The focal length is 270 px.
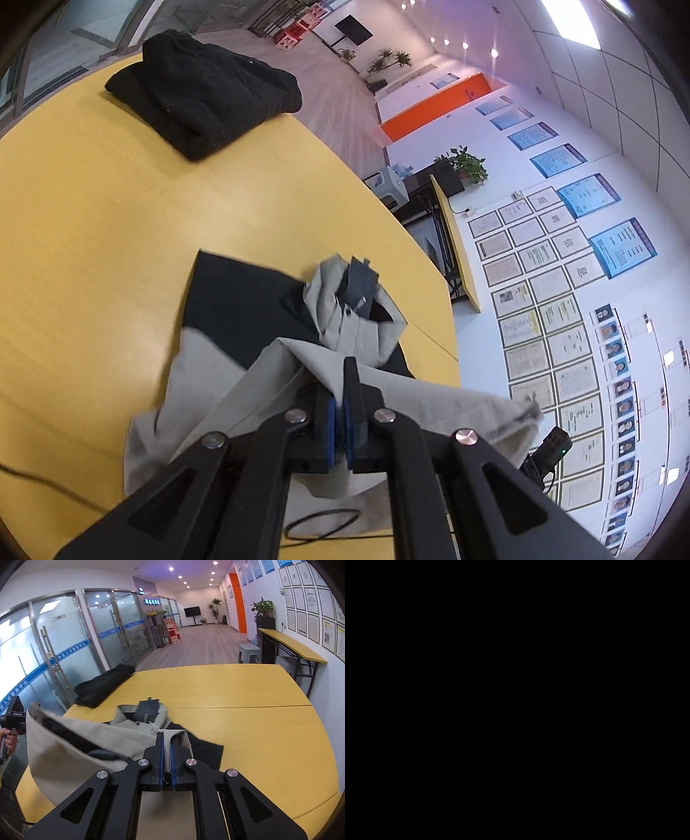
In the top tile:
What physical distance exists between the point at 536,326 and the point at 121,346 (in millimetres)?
2161

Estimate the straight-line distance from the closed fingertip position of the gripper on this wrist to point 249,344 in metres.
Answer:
0.145

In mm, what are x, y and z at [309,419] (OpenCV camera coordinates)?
(-8, 38, 76)

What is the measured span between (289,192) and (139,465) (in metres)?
0.398

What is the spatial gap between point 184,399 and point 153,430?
40 mm

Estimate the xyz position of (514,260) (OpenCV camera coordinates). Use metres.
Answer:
(1.545, -0.326, 1.898)

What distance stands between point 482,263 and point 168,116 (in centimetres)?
244.7

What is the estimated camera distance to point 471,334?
1.909 meters

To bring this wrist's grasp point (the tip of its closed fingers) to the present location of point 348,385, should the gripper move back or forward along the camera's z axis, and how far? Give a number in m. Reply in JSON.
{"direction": "back", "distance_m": 0.040}

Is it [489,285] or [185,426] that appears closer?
[185,426]

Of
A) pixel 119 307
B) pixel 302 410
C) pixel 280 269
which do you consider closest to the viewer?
pixel 302 410

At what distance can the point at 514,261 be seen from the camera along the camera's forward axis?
6.203 ft

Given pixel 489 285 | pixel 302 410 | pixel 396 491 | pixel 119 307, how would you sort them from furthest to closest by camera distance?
pixel 489 285 > pixel 119 307 > pixel 302 410 > pixel 396 491

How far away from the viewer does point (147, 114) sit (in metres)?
0.202

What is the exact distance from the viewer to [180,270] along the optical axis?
0.704 feet

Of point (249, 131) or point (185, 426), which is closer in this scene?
point (185, 426)

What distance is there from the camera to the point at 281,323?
288mm

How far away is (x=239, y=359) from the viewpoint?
234mm

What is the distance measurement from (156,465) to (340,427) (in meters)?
0.177

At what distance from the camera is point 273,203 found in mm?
347

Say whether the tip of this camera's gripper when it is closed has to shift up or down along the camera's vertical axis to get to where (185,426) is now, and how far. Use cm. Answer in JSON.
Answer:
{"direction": "down", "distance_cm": 7.1}

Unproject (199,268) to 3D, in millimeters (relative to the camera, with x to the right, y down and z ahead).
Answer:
(-132, -28, 229)

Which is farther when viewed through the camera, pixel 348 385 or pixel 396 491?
pixel 348 385

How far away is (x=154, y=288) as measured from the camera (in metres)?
0.190

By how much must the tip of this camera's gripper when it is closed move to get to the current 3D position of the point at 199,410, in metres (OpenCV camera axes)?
(-0.114, 0.059, 0.053)

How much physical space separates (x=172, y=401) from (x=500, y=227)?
270.5 centimetres

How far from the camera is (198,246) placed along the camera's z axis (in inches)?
9.30
